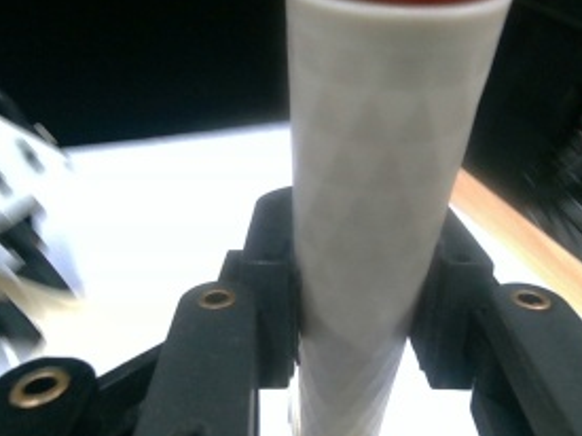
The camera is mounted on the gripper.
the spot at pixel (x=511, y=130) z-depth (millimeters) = 1402
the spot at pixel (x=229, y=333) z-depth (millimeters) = 65
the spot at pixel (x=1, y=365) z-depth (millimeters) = 277
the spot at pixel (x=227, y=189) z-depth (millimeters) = 440
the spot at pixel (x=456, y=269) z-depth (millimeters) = 75
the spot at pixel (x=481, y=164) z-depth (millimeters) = 1470
